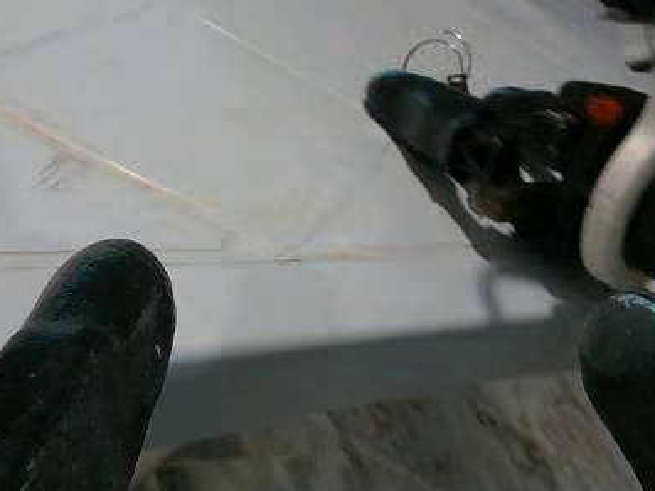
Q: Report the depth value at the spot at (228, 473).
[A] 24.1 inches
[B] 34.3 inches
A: B
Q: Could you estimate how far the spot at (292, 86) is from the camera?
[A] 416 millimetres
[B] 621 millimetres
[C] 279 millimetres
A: C
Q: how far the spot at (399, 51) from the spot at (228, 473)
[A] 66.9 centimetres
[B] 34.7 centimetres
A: A
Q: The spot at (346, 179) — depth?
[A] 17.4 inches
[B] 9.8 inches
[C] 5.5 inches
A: B
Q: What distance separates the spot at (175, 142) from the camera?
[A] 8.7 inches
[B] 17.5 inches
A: A
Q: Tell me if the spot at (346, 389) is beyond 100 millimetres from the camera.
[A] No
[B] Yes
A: B
